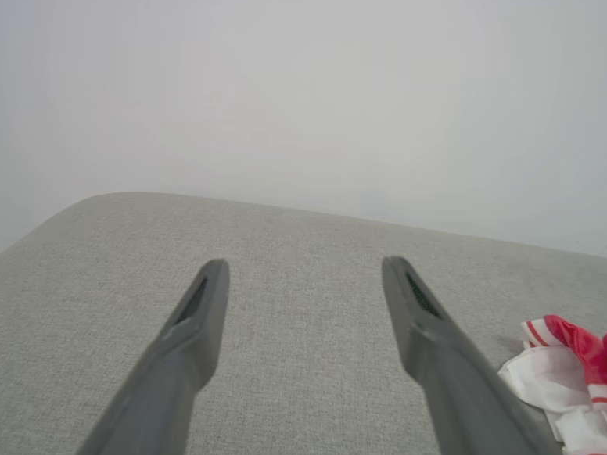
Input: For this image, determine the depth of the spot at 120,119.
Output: 568 mm.
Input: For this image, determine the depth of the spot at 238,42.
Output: 502 mm.
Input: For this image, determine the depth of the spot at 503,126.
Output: 542 mm.
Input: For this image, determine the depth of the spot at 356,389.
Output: 262 mm.
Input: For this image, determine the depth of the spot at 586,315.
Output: 323 mm.
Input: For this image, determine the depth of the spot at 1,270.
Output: 358 mm.
